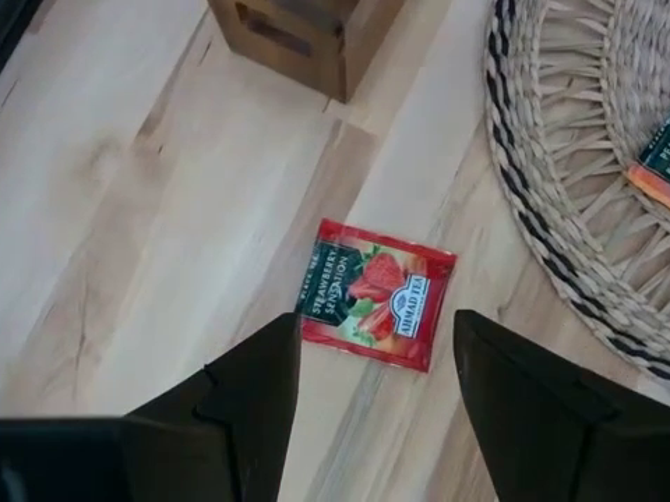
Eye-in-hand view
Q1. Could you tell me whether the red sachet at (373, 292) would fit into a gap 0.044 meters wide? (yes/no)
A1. no

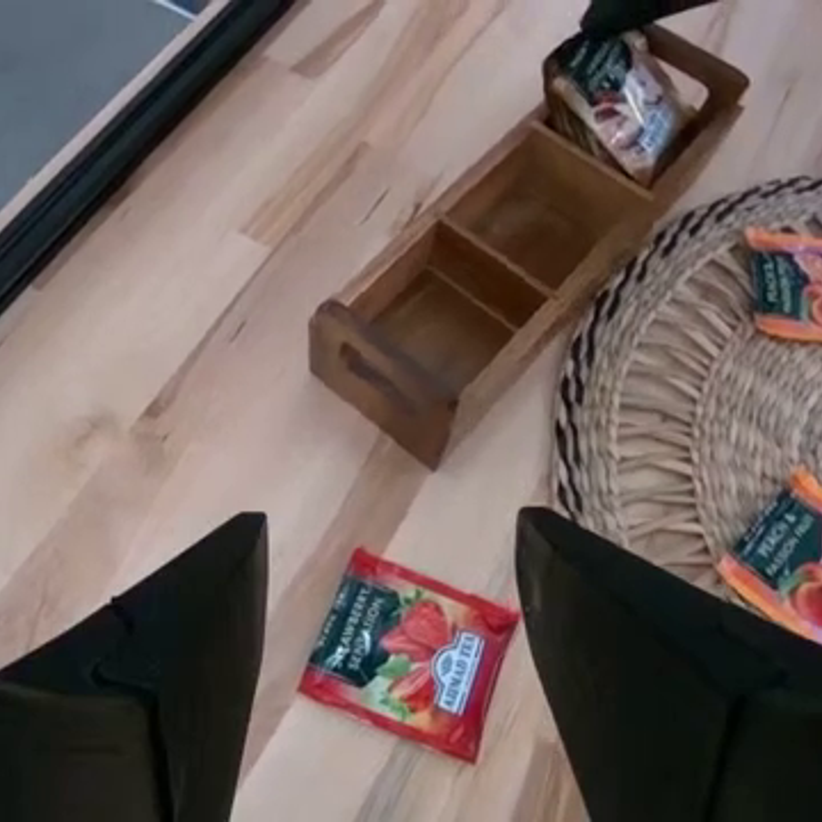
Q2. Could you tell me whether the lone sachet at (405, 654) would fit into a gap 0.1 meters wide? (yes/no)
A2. yes

